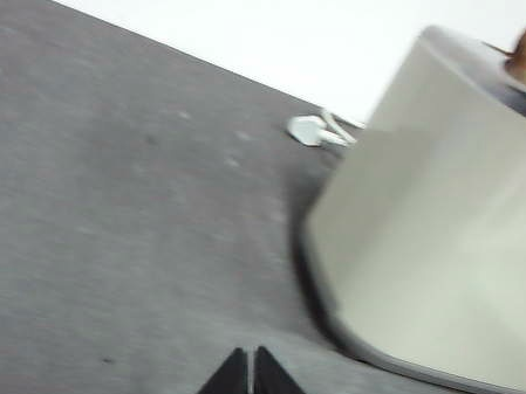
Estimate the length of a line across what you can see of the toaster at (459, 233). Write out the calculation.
True size ≈ 21.7 cm
Endpoints: (459, 35), (459, 389)
Apparent size = 389 - 35 = 354 px
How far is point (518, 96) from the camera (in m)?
0.246
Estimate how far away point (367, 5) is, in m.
0.708
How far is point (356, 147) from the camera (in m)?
0.358
